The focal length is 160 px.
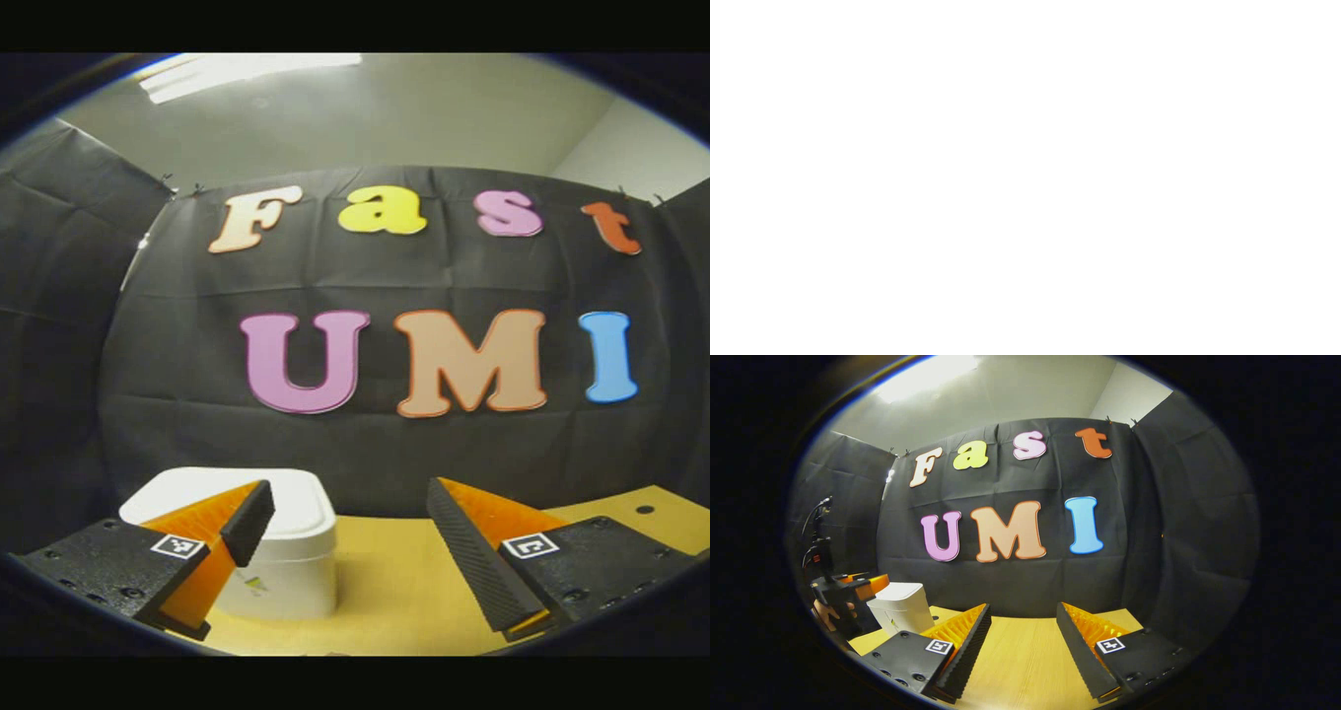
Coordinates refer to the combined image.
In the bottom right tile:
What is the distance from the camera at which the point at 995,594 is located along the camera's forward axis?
78.2 cm

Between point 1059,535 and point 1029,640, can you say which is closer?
point 1029,640

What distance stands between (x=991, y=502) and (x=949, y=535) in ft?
0.951

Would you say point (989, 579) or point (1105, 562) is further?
point (989, 579)

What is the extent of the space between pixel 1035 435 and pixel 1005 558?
83.7 centimetres

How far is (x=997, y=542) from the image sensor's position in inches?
30.37

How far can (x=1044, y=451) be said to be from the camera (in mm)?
746

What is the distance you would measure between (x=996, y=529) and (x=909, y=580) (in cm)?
67.0

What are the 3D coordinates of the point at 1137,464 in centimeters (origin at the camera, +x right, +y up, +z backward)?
(69.2, 56.6, -66.1)

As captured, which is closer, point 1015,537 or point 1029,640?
point 1029,640

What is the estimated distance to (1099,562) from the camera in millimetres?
695

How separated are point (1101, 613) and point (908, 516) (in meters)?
1.308

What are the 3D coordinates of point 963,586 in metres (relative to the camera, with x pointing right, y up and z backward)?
(-0.314, -0.232, -0.805)

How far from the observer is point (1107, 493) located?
688 millimetres

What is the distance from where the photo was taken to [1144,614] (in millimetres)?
662

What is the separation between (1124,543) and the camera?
67.0 cm

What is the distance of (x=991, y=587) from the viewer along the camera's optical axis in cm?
78.4

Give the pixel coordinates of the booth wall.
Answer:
(1183, 517)
